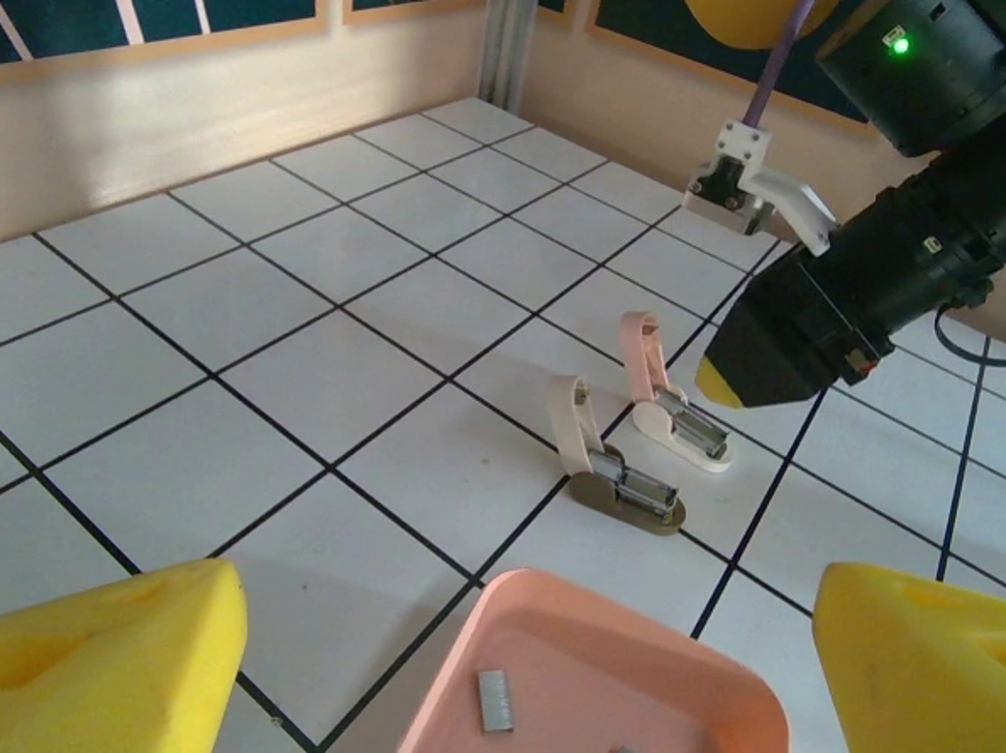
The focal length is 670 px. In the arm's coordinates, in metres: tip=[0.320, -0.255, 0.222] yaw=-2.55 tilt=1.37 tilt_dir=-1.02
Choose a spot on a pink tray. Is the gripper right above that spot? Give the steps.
Pink tray: at (603, 677)
Going straight down, the gripper lands: below the image
Error right in the image ≈ 0.071 m
Error up in the image ≈ 0.092 m
Image right, in the arm's axes = (cos(yaw), sin(yaw)) = (cos(-2.55), sin(-2.55)) = (-0.830, -0.558)
Image up, in the arm's axes = (-sin(yaw), cos(yaw)) = (0.558, -0.830)
Move = error right × image right + error up × image up = 0.071 × (-0.830, -0.558) + 0.092 × (0.558, -0.830) = (-0.008, -0.116) m
Target = tip + move = (0.320, -0.255) + (-0.008, -0.116) = (0.312, -0.371) m
Distance to move = √((-0.008)² + (-0.116)²) = 0.116 m
Lined up (within 0.02 m)? 0.116 ≥ 0.02, so no
